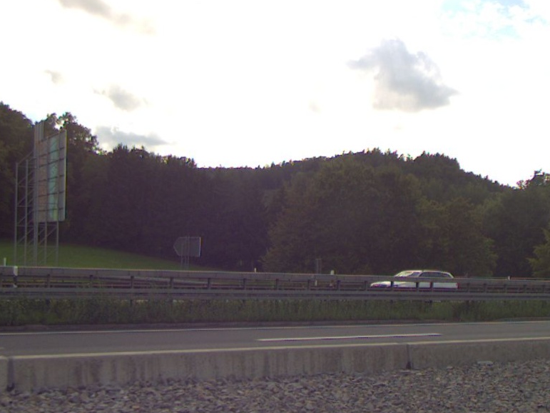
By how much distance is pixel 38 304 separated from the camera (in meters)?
18.7

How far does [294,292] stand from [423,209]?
37.1 meters

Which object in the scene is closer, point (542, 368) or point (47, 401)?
point (47, 401)

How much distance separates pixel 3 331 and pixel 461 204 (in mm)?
50957

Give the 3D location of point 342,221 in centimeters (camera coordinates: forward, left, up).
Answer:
(5516, -513, -116)

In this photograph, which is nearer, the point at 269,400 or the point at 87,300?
the point at 269,400

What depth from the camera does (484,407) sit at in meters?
4.50

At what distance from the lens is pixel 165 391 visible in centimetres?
443

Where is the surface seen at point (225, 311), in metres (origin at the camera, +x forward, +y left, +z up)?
(21.65, 1.55, -3.11)

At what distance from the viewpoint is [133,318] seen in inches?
776

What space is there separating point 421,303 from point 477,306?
3.00 meters

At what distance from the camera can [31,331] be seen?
1556 cm

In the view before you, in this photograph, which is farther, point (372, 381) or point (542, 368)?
point (542, 368)

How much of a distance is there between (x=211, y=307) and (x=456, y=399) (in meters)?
17.1

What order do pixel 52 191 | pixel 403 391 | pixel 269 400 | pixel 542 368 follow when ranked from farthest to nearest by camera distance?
pixel 52 191 → pixel 542 368 → pixel 403 391 → pixel 269 400

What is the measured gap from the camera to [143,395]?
4.25 meters

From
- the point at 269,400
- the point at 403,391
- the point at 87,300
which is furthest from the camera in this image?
the point at 87,300

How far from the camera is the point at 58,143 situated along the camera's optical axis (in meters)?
33.1

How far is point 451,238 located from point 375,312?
37.0 m

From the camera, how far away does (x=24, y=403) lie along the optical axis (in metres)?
3.92

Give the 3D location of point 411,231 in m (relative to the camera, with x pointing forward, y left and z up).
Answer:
(56.31, -10.67, -1.99)

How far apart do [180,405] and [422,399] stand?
1.70 meters

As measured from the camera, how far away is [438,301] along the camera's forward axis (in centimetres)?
2881
